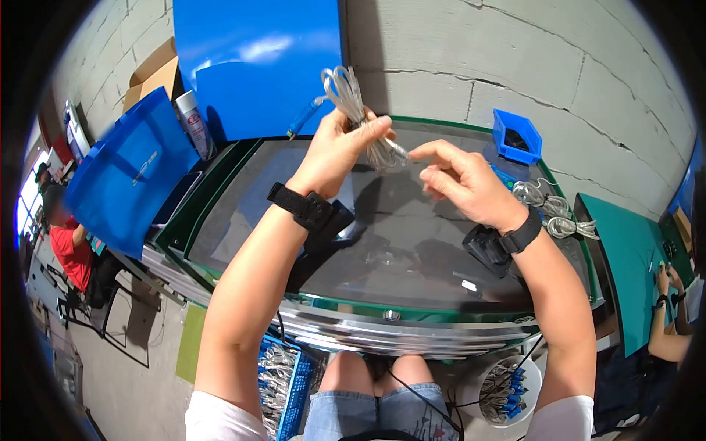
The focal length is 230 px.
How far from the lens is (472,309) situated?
0.764ft

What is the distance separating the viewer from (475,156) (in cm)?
20.8

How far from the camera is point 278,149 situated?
0.479 metres

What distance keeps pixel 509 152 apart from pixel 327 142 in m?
0.406

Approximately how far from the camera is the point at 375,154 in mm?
252

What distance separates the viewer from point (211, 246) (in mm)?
300

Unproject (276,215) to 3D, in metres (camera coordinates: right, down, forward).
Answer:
(-0.089, -0.007, 0.214)

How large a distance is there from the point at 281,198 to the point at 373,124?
4.65 inches

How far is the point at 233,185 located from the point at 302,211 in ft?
0.929

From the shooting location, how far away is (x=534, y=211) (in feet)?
0.663

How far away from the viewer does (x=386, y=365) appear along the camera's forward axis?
0.743 m

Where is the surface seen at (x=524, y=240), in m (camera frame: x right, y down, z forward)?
(0.168, 0.018, 0.195)

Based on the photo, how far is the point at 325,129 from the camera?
0.711 ft

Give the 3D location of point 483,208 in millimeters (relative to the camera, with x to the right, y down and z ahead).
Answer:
(122, -14, 211)

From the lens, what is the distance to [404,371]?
49.1 cm

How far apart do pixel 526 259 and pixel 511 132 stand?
1.302 feet

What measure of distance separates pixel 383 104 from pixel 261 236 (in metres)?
0.476
